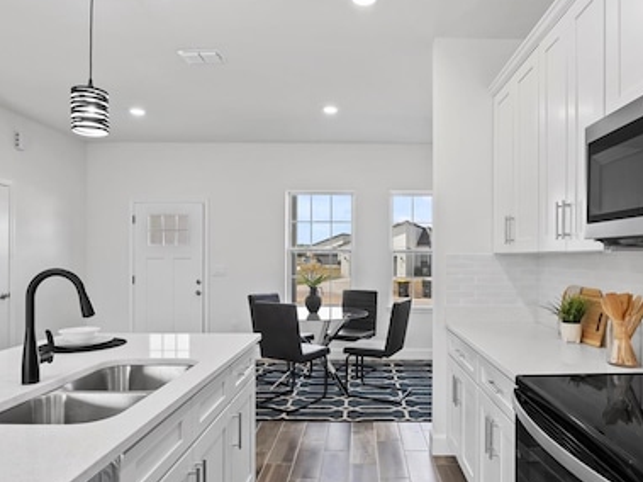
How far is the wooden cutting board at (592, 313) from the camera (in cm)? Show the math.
Endpoints: (575, 285), (600, 347)
True size ≈ 32.2 cm
Size in pixels = √((600 - 575)² + (347 - 285)²) = 67 px
Focal length ≈ 500 px
Distance = focal length · true size / size in pixels = 500 · 32.2 / 67 = 240.3 cm
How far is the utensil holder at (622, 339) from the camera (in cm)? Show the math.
Endpoints: (625, 317), (623, 367)
True size ≈ 19.3 cm
Size in pixels = √((625 - 623)² + (367 - 317)²) = 50 px
Distance = focal length · true size / size in pixels = 500 · 19.3 / 50 = 193.0 cm
